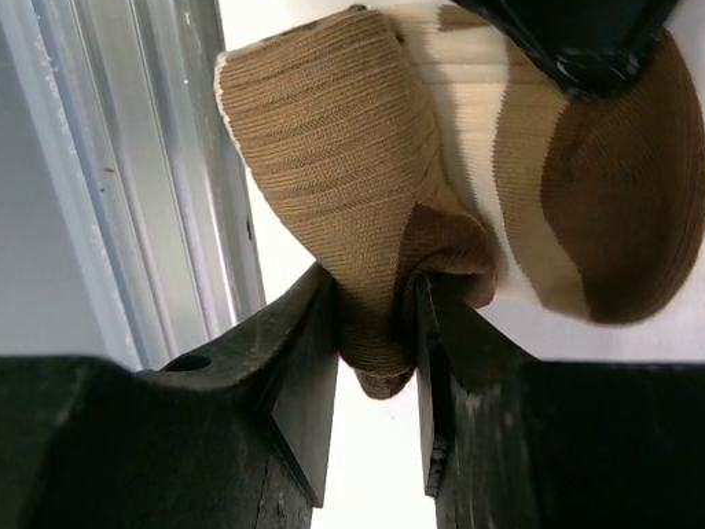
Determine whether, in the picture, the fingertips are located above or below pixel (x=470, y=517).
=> Above.
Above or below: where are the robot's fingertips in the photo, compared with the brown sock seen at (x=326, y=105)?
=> Below.
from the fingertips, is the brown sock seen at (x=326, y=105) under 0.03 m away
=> No.
